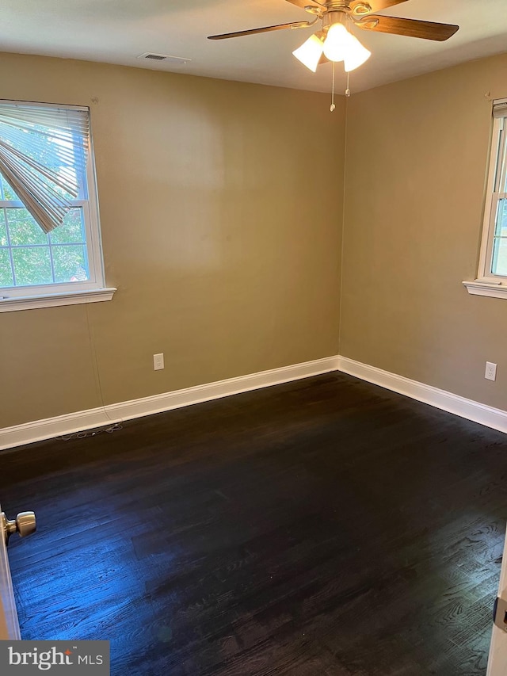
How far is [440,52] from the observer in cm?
295

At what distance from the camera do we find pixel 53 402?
3287mm

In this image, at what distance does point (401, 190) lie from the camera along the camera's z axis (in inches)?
149

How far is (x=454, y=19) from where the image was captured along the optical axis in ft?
7.86

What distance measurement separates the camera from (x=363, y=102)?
3.98 m

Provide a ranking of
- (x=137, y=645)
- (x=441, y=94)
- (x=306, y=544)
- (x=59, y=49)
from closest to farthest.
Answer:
(x=137, y=645) < (x=306, y=544) < (x=59, y=49) < (x=441, y=94)

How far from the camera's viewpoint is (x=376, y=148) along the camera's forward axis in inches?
155

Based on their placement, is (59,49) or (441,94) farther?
(441,94)

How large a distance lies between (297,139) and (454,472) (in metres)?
2.76

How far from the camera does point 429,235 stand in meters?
3.62

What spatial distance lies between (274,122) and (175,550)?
10.3ft

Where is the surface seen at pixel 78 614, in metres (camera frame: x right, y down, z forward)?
(-0.66, 1.04, 1.84)

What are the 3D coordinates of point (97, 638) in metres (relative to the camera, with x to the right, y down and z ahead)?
(-0.55, 1.06, 1.73)

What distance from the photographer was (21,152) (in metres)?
2.92

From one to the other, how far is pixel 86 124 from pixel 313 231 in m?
1.98

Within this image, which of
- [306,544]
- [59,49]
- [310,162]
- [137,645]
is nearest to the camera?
[137,645]

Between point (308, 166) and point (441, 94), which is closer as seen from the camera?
point (441, 94)

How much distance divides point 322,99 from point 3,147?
8.15ft

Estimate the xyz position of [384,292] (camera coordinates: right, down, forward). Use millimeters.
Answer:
(1098, -378, 4082)

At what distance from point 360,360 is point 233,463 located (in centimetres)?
192

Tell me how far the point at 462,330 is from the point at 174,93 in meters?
2.62

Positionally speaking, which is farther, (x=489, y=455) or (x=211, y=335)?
(x=211, y=335)

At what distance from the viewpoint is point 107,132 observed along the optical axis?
3.15 meters
